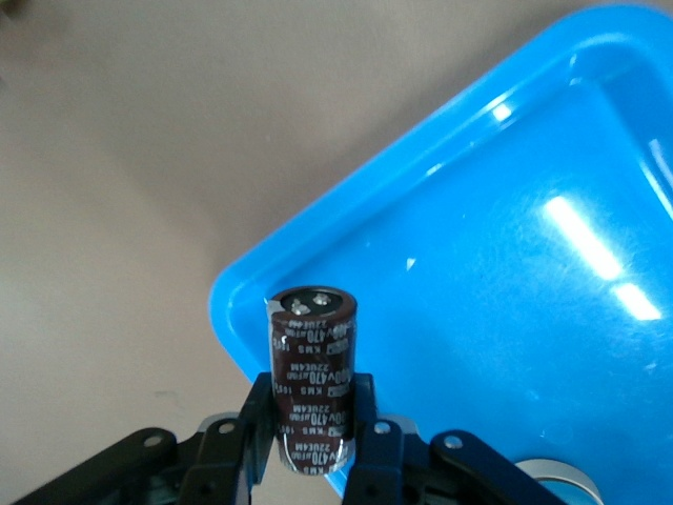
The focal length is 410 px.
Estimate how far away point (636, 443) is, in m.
0.231
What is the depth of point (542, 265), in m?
0.215
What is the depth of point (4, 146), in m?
0.277
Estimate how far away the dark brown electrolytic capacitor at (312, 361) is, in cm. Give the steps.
True size: about 6.5 cm
Endpoints: (312, 286), (312, 475)
Size in pixels = 475 - 286 = 189 px
Distance = focal length * true size / size in pixels = 410 * 6.5 / 189 = 14.1 cm
